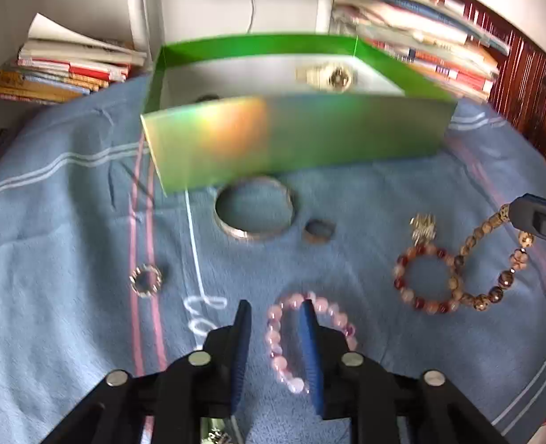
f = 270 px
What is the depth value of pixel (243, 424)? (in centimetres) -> Roughly 11.1 centimetres from the viewpoint.
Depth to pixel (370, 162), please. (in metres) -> Estimated at 0.242 metres.
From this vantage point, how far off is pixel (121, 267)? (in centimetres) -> The depth is 16.5 centimetres.
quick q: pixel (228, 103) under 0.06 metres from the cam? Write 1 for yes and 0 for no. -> 0
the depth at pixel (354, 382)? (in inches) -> Estimated at 2.6 inches.
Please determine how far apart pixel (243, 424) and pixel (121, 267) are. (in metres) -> They're about 0.127 metres apart.
